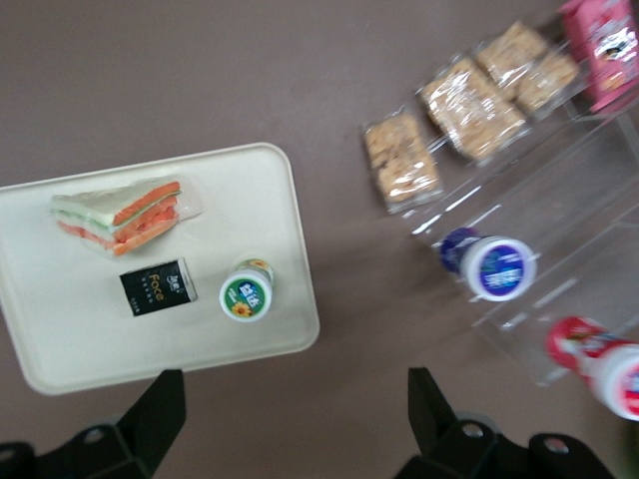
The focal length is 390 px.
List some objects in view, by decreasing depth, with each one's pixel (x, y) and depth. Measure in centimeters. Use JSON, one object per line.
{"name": "clear plastic tray", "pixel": [572, 195], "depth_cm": 49.0}
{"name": "white tray", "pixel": [72, 326], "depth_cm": 48.3}
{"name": "black small box", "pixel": [151, 288], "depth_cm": 45.2}
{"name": "wrapped cracker pack", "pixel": [473, 113], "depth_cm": 42.8}
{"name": "wrapped cracker pack", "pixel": [403, 168], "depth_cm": 42.4}
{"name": "wrapped cracker pack", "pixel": [529, 72], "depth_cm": 41.9}
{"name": "pink snack package", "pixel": [600, 33], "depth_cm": 39.4}
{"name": "white bottle green lid", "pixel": [246, 295], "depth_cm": 37.6}
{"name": "wrapped sandwich", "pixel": [118, 221], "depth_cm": 37.0}
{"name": "blue bottle white cap", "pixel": [496, 268], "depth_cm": 31.9}

